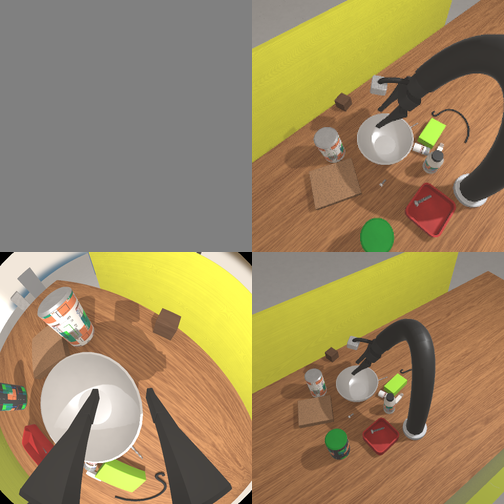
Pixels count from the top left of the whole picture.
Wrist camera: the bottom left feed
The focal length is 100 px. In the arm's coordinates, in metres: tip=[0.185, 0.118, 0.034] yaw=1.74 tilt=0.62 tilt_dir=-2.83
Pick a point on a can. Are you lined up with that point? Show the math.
Can: at (66, 316)
Going straight down, the gripper lands at: (125, 393)
Error right in the image ≈ -0.081 m
Error up in the image ≈ 0.109 m
Image right, in the arm's axes = (cos(yaw), sin(yaw)) = (cos(1.74), sin(1.74)) = (-0.168, 0.986)
Image up, in the arm's axes = (-sin(yaw), cos(yaw)) = (-0.986, -0.168)
Move = error right * image right + error up * image up = -0.081 * (-0.168, 0.986) + 0.109 * (-0.986, -0.168) = (-0.094, -0.098) m
Target = tip + move = (0.185, 0.118) + (-0.094, -0.098) = (0.091, 0.020) m
Distance to move = sqrt((-0.094)^2 + (-0.098)^2) = 0.136 m
Lined up (within 0.02 m)? 0.136 >= 0.02, so no
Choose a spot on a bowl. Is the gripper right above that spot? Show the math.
Bowl: at (112, 409)
Going straight down, the gripper lands at: (125, 393)
Error right in the image ≈ -0.027 m
Error up in the image ≈ -0.028 m
Image right, in the arm's axes = (cos(yaw), sin(yaw)) = (cos(1.74), sin(1.74)) = (-0.168, 0.986)
Image up, in the arm's axes = (-sin(yaw), cos(yaw)) = (-0.986, -0.168)
Move = error right * image right + error up * image up = -0.027 * (-0.168, 0.986) + (-0.028) * (-0.986, -0.168) = (0.032, -0.022) m
Target = tip + move = (0.185, 0.118) + (0.032, -0.022) = (0.217, 0.096) m
Distance to move = sqrt(0.032^2 + (-0.022)^2) = 0.039 m
Lined up (within 0.02 m)? 0.039 >= 0.02, so no
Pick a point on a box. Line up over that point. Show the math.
Box: at (48, 351)
Going straight down, the gripper lands at: (125, 393)
Error right in the image ≈ -0.179 m
Error up in the image ≈ 0.092 m
Image right, in the arm's axes = (cos(yaw), sin(yaw)) = (cos(1.74), sin(1.74)) = (-0.168, 0.986)
Image up, in the arm's axes = (-sin(yaw), cos(yaw)) = (-0.986, -0.168)
Move = error right * image right + error up * image up = -0.179 * (-0.168, 0.986) + 0.092 * (-0.986, -0.168) = (-0.061, -0.192) m
Target = tip + move = (0.185, 0.118) + (-0.061, -0.192) = (0.124, -0.074) m
Distance to move = sqrt((-0.061)^2 + (-0.192)^2) = 0.201 m
Already lined up (within 0.02 m)? 0.201 >= 0.02, so no
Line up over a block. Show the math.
Block: at (167, 324)
Going straight down, the gripper lands at: (125, 393)
Error right in the image ≈ 0.078 m
Error up in the image ≈ 0.119 m
Image right, in the arm's axes = (cos(yaw), sin(yaw)) = (cos(1.74), sin(1.74)) = (-0.168, 0.986)
Image up, in the arm's axes = (-sin(yaw), cos(yaw)) = (-0.986, -0.168)
Move = error right * image right + error up * image up = 0.078 * (-0.168, 0.986) + 0.119 * (-0.986, -0.168) = (-0.130, 0.057) m
Target = tip + move = (0.185, 0.118) + (-0.130, 0.057) = (0.055, 0.175) m
Distance to move = sqrt((-0.130)^2 + 0.057^2) = 0.142 m
Already lined up (within 0.02 m)? 0.142 >= 0.02, so no
